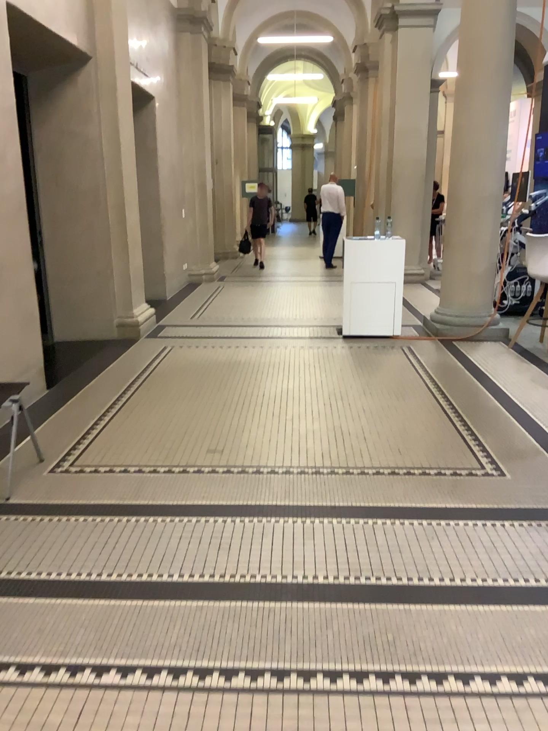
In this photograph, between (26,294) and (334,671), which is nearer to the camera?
(334,671)

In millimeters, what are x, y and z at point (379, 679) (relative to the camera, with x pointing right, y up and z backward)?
(323, -975, -1850)

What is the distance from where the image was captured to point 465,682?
1.84 m

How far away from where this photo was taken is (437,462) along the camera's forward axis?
3.37m

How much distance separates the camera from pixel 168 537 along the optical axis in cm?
266

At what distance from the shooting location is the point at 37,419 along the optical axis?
13.5 ft

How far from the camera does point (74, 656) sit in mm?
1960

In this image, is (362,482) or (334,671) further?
(362,482)

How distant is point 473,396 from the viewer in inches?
175

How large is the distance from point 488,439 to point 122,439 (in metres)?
2.21

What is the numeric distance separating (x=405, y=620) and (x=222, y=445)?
1.74 m

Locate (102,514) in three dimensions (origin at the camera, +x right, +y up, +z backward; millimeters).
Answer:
(-793, -729, -2848)

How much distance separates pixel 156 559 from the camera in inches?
98.1

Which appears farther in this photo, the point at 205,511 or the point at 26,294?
the point at 26,294

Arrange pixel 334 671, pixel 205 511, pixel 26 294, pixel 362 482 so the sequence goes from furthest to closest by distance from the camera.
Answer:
pixel 26 294
pixel 362 482
pixel 205 511
pixel 334 671

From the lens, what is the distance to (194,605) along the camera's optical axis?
220 cm

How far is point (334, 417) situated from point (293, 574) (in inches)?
70.3

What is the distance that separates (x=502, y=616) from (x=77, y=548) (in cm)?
169

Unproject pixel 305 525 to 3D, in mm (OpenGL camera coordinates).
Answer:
(146, -753, -2742)

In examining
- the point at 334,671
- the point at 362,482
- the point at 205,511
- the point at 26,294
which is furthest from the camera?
the point at 26,294

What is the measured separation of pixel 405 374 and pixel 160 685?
11.7 ft

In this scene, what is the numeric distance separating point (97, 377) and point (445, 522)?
3186 millimetres

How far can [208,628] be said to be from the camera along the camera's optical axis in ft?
6.84
